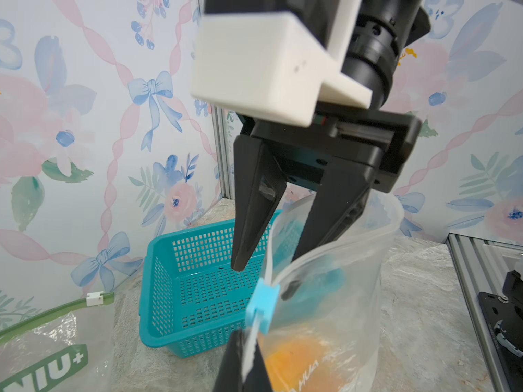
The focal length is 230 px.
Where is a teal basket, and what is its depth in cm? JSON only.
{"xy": [196, 294], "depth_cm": 52.8}
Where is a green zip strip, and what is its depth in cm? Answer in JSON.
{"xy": [36, 321], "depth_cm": 20.4}
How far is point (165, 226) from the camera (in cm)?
69.9
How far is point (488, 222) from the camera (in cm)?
58.8
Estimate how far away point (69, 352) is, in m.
0.213
